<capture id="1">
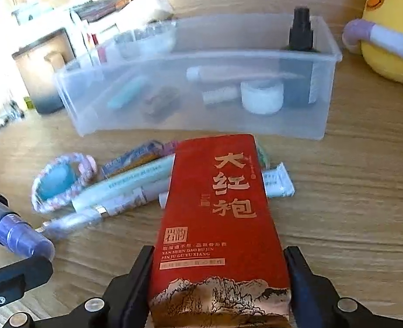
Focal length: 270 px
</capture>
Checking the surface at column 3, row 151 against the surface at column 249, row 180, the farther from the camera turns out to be the surface at column 3, row 151.
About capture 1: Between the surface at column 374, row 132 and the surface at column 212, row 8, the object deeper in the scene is the surface at column 212, row 8.
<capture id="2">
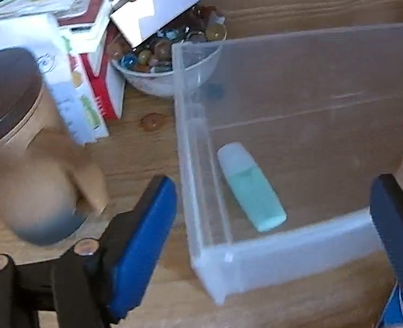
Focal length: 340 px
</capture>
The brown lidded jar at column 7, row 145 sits 16 centimeters from the camera.
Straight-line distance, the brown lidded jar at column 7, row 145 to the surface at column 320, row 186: 21 centimeters.
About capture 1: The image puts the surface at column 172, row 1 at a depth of 40 centimeters.
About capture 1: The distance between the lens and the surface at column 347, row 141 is 20 centimeters.
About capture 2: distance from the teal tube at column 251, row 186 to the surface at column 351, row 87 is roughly 14 centimeters
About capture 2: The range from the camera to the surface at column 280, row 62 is 25 centimeters.
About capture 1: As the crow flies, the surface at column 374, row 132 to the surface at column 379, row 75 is 15 centimeters.
